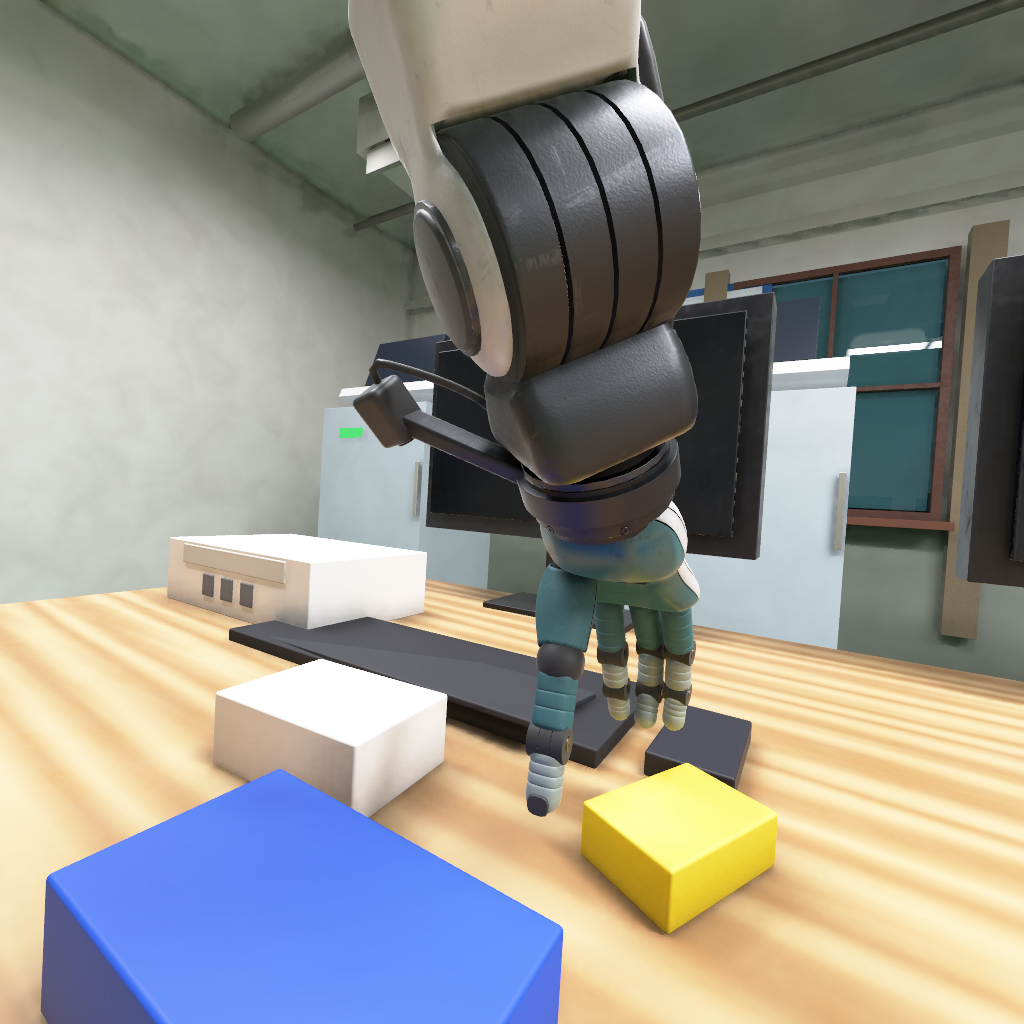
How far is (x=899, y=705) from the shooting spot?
52.4 cm

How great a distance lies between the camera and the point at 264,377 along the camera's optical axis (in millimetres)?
4118

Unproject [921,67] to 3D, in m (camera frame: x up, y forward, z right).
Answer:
(2.630, 2.924, 2.423)

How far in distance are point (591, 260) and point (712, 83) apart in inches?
164.37

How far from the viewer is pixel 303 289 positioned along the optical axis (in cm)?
437.4

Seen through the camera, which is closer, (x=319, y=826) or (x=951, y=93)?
(x=319, y=826)

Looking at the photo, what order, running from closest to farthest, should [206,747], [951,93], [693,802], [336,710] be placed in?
[693,802] → [336,710] → [206,747] → [951,93]

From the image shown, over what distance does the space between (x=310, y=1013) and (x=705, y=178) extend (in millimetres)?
4933

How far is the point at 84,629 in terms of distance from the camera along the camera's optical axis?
616 millimetres

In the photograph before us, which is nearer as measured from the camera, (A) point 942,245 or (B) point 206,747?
(B) point 206,747

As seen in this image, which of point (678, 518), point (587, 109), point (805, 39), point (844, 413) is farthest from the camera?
point (805, 39)

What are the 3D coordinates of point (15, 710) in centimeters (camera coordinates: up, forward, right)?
(-15.9, 39.6, -39.8)

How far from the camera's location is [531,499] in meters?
0.192

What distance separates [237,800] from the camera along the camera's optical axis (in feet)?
0.726

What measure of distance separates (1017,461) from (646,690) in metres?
0.545

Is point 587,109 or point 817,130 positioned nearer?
point 587,109

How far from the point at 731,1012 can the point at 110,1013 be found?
212 mm

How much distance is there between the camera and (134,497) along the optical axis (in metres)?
3.382

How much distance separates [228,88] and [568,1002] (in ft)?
15.943

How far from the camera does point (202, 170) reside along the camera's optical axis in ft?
11.871

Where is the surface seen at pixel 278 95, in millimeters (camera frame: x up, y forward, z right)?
(2685, 3186, -1505)

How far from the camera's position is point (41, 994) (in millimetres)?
174

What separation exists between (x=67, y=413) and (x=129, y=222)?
1.338m
